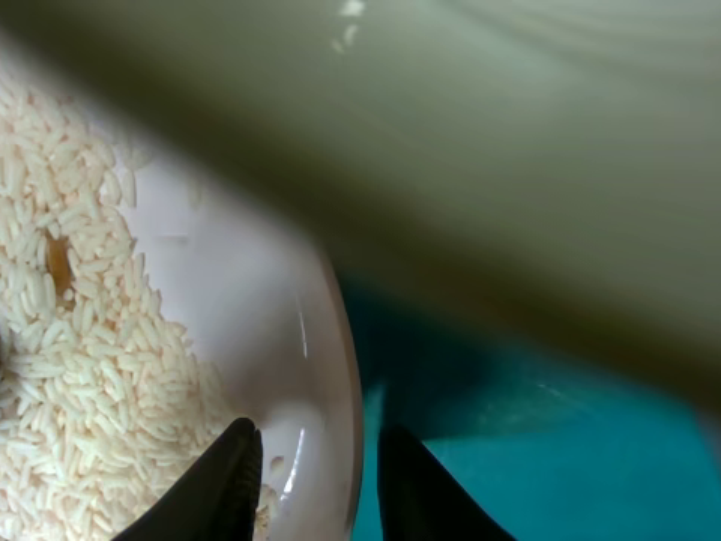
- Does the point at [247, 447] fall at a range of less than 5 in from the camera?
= yes
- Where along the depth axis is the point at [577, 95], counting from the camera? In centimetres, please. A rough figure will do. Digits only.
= 8
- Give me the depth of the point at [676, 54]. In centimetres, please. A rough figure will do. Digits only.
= 8
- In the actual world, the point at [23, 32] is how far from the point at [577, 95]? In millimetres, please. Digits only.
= 100
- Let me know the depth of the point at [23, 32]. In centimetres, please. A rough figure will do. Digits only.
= 9
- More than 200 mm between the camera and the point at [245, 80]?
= no
